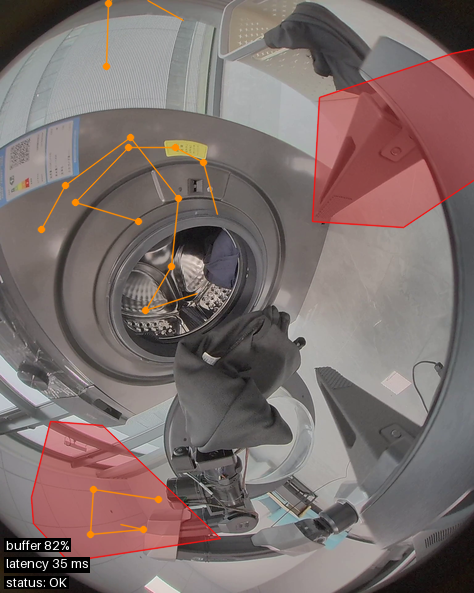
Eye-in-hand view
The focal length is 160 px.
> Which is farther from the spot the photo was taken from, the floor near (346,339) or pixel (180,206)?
The floor near (346,339) is the farther one.
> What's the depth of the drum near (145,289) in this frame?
About 50.3 centimeters.
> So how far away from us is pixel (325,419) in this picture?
71.2 centimeters.
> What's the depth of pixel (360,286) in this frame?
44.3 centimeters or so.
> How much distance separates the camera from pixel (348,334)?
Pixel (348,334) sits about 52.1 centimeters away.
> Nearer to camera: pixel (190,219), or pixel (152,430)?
Should be pixel (190,219).
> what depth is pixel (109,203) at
About 13.1 centimeters from the camera.
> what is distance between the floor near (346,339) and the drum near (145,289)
Somewhere around 76.0 centimeters.
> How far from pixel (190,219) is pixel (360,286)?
Estimated: 53.5 centimeters.
